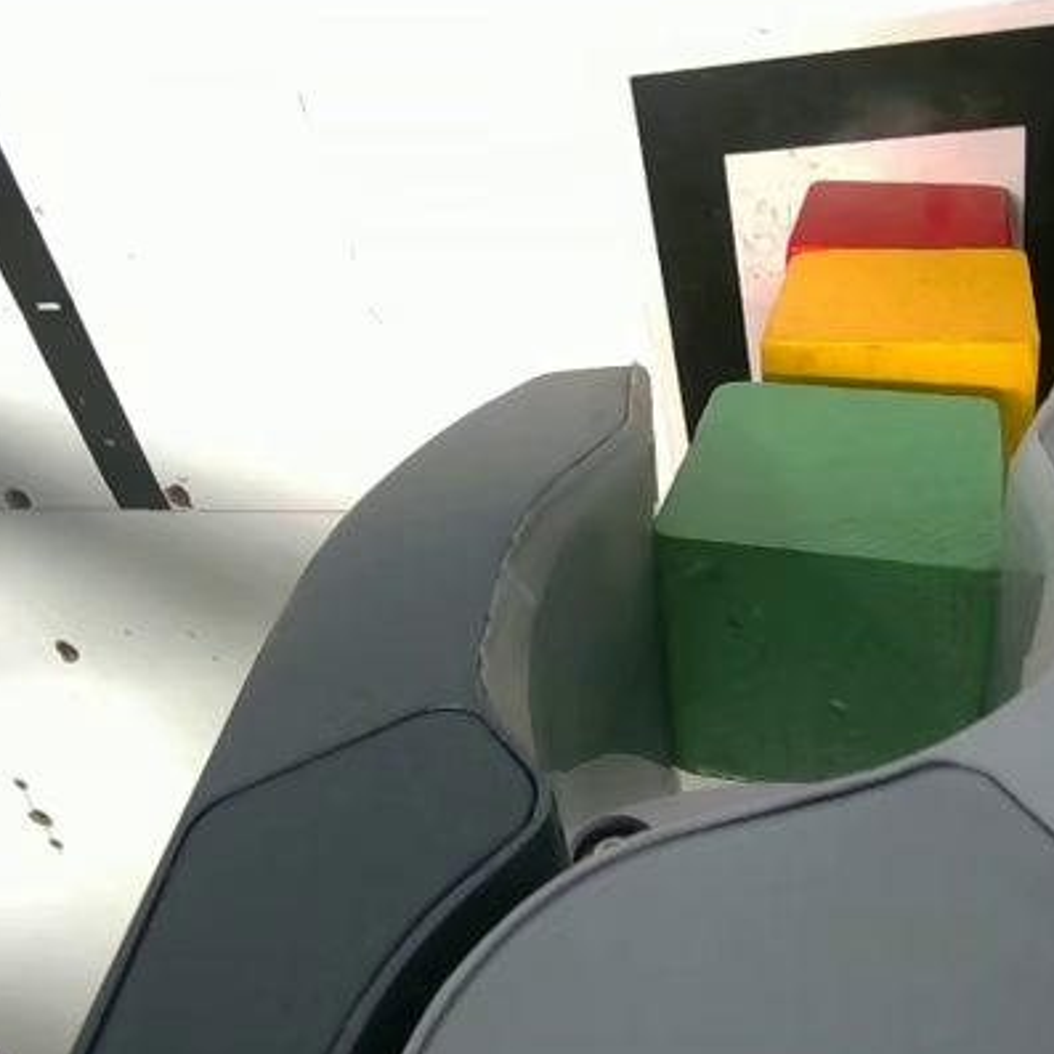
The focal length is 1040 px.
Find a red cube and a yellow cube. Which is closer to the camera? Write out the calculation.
Red cube: at (845, 213), depth ≈ 20.2 cm
Yellow cube: at (880, 319), depth ≈ 15.8 cm
Comparison: 15.8 < 20.2
Answer: yellow cube
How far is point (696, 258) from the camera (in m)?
0.236
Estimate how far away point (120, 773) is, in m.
0.406
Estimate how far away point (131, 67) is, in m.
0.245
